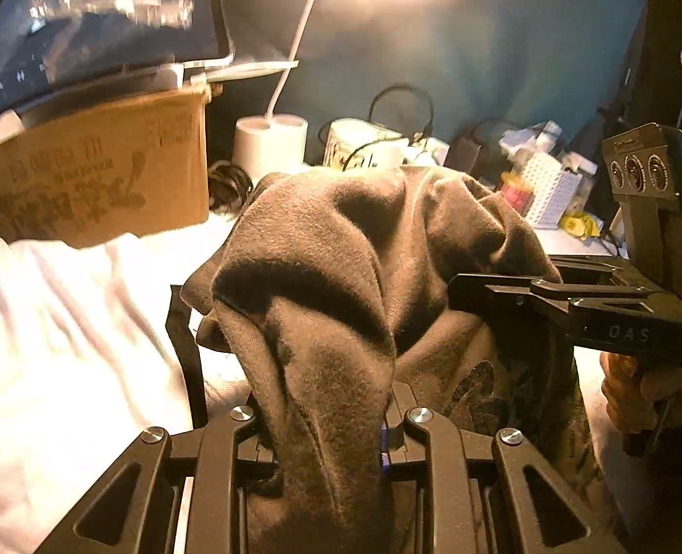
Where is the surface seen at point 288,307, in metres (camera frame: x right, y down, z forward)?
(-0.016, 0.010, 0.092)

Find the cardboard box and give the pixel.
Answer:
(92, 184)

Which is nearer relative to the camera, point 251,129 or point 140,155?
point 140,155

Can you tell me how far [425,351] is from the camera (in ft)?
0.427

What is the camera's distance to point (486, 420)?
0.123 meters

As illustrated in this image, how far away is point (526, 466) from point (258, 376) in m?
0.083

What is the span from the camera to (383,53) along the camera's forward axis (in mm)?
282

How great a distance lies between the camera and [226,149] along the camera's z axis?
311 millimetres

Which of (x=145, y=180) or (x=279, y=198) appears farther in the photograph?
(x=145, y=180)

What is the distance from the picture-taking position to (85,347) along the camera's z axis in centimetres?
12.2

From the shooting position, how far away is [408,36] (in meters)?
0.262

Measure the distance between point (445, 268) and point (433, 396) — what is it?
64 millimetres

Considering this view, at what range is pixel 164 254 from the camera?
0.701ft

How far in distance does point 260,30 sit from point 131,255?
0.245 meters

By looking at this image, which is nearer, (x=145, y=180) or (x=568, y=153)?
(x=145, y=180)

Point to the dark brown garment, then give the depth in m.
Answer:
(364, 272), 0.099 m

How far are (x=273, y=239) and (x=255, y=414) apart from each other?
5.6 centimetres

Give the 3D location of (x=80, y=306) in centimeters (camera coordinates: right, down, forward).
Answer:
(-15.4, 1.7, 12.6)

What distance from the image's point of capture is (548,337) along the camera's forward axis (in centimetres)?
12.2
